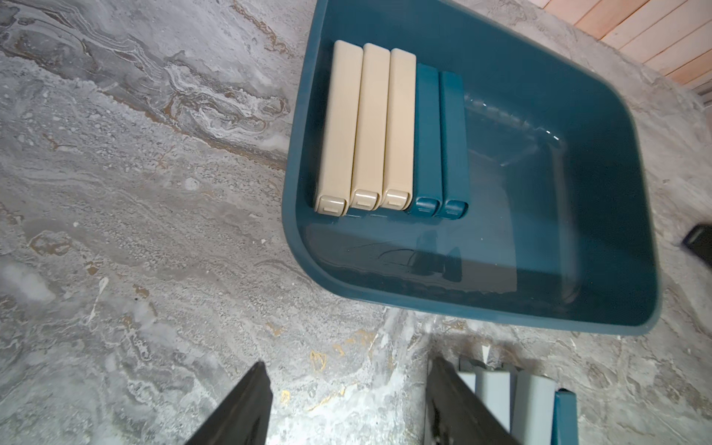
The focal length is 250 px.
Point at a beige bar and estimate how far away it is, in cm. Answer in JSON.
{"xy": [332, 195], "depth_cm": 19.5}
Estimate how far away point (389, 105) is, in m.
0.22
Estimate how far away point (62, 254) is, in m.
0.17
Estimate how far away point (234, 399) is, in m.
0.07
